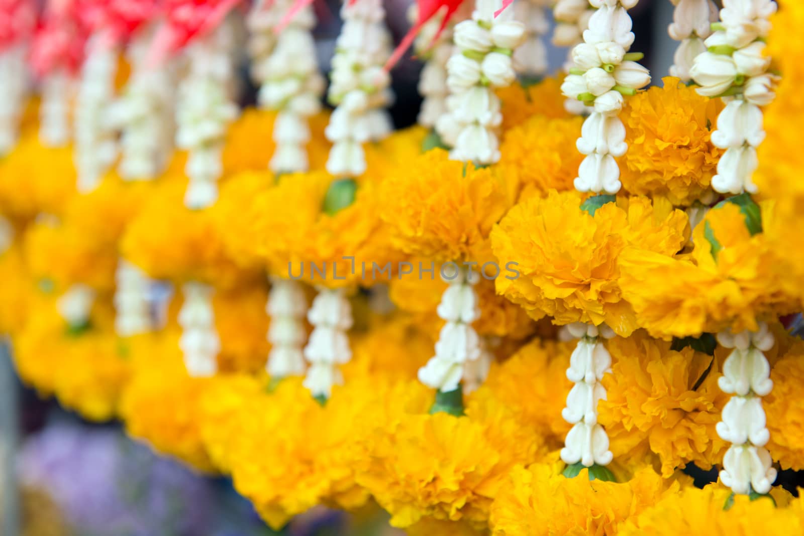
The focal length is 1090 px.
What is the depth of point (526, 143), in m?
0.46
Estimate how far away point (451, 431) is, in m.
0.45
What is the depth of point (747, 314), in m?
0.38
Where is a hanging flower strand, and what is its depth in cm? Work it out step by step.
Location: (747, 412)
Endpoints: (745, 332), (747, 494)
Span in the image = √((747 − 745)² + (494 − 332)²) = 162 px
Real span ≈ 6.0 cm
Depth = focal length × real span ÷ span in the image = 1090 × 6.0 ÷ 162 = 40.4 cm
